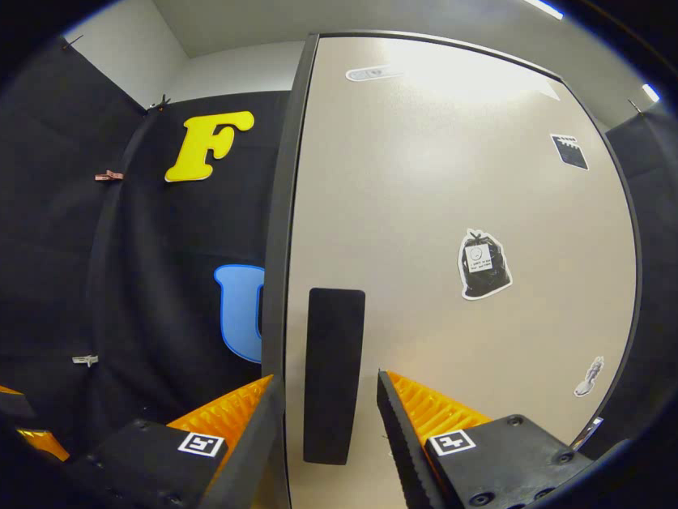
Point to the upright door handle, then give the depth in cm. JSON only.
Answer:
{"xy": [334, 374], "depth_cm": 14.2}

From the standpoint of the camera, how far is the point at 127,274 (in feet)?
1.966

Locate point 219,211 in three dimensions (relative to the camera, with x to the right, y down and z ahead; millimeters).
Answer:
(-325, -133, 650)

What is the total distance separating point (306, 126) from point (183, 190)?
2.099ft

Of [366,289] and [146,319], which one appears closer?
[366,289]

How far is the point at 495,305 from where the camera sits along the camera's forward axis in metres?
0.154

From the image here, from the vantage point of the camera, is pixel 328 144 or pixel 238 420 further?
pixel 328 144

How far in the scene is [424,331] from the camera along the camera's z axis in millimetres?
155

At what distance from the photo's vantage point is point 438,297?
6.24 inches

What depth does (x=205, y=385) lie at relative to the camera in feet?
1.981

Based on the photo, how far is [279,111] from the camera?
2.338 ft

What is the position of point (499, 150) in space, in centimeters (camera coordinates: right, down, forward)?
(13.3, -9.7, 17.0)

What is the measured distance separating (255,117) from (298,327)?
0.817 meters

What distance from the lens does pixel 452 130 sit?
17.7 centimetres

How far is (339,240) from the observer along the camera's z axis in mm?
171

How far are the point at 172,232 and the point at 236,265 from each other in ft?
0.767

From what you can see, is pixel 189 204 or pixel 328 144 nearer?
pixel 328 144

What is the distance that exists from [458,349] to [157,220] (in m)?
0.804
